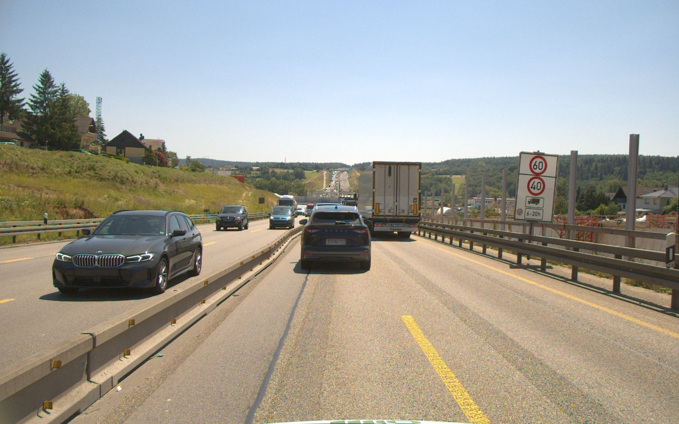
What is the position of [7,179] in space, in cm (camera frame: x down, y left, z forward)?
(-340, 4181, 7077)

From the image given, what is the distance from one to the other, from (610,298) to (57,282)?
35.7 ft

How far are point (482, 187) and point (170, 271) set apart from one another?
105 feet

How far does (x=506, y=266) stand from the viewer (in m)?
16.1

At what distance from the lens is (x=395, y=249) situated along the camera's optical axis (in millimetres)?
22047

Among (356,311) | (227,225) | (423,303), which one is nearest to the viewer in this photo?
(356,311)

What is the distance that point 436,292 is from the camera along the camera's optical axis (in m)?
10.8

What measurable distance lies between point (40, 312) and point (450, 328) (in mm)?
5896

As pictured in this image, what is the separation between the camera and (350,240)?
1370 cm

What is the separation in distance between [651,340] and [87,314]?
24.9 feet

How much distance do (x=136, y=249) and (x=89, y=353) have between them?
20.9 ft

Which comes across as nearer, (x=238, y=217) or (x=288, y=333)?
(x=288, y=333)

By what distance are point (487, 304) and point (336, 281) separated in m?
3.76

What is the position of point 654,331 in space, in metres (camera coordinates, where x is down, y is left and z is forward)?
(1.56, -4.08, 7.55)

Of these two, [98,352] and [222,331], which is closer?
[98,352]

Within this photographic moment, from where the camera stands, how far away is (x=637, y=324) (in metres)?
8.16

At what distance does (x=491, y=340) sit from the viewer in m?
6.90

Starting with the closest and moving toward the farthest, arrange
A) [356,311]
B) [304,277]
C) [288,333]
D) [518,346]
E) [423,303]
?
1. [518,346]
2. [288,333]
3. [356,311]
4. [423,303]
5. [304,277]

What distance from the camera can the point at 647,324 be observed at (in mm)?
8058

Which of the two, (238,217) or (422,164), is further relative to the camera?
(238,217)

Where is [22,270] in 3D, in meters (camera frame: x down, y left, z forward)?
(1.46, 7.94, 14.03)

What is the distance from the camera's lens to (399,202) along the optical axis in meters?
30.2

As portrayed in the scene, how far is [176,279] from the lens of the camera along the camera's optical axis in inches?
441
